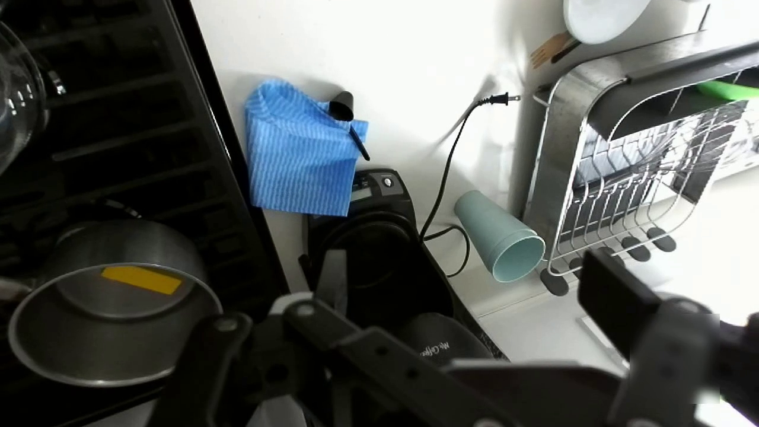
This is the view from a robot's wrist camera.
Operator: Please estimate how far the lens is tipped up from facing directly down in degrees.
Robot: 43 degrees.
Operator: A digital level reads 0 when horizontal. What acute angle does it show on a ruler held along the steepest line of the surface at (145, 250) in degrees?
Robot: 81 degrees.
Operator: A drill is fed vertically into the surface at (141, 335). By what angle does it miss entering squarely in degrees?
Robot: 77 degrees.
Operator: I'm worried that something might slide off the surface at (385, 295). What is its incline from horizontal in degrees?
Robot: 86 degrees.
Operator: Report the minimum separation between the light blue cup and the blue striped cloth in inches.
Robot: 8 inches.
